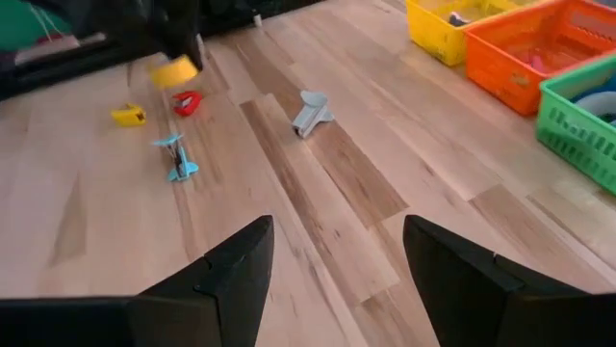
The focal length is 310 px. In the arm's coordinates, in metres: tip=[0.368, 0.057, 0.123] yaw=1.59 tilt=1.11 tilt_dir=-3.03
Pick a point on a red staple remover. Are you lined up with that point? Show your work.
Red staple remover: at (188, 102)
Going straight down, the gripper lands at: (366, 334)
Offset right in the picture ≈ -0.194 m
Offset up in the picture ≈ 0.272 m
Picture right, in the arm's axes = (cos(yaw), sin(yaw)) = (cos(1.59), sin(1.59)) = (-0.019, 1.000)
Picture up, in the arm's axes = (-sin(yaw), cos(yaw)) = (-1.000, -0.019)
Move = offset right × picture right + offset up × picture up = -0.194 × (-0.019, 1.000) + 0.272 × (-1.000, -0.019) = (-0.268, -0.199) m
Goal = tip + move = (0.368, 0.057) + (-0.268, -0.199) = (0.100, -0.142) m
Distance to move = √((-0.268)² + (-0.199)²) = 0.334 m
Lined up (within 0.02 m)? 0.334 ≥ 0.02, so no
